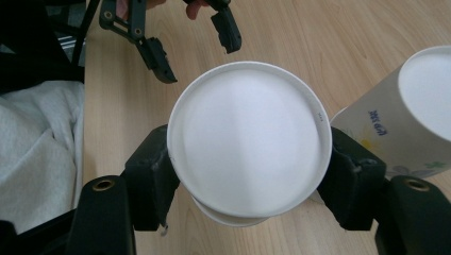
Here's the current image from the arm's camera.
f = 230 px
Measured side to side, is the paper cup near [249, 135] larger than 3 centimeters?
yes
